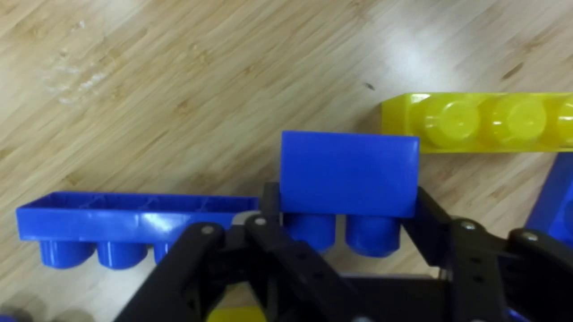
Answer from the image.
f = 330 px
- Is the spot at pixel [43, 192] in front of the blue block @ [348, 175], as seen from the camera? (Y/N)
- N
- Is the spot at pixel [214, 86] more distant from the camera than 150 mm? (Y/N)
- Y
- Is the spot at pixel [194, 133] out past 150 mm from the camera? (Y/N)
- Y
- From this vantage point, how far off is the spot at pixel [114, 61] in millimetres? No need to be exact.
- Approximately 194 mm
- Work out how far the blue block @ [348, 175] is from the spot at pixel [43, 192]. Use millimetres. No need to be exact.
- Approximately 182 mm
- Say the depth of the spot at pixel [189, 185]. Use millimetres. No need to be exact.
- Approximately 204 mm
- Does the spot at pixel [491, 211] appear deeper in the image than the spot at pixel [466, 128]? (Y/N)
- Y
